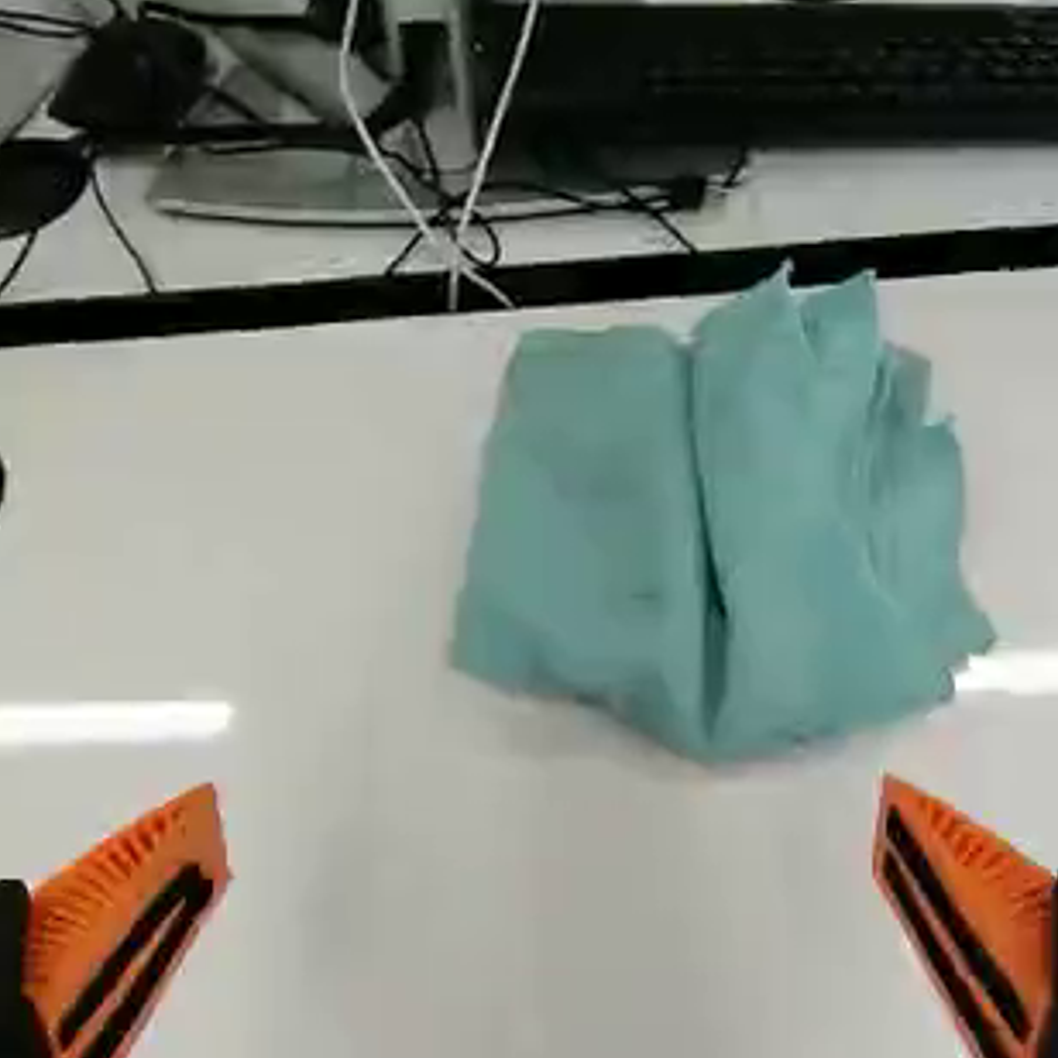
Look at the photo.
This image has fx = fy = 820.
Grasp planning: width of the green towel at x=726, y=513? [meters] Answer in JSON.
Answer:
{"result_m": 0.218}
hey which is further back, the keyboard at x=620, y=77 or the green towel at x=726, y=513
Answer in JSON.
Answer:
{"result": "keyboard"}
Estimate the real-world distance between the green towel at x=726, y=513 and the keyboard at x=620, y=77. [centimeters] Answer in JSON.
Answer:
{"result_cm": 28.4}
